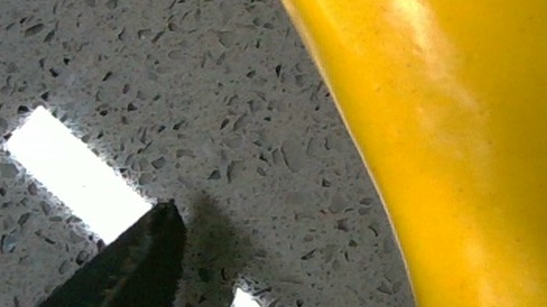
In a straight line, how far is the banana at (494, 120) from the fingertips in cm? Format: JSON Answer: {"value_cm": 3.3}
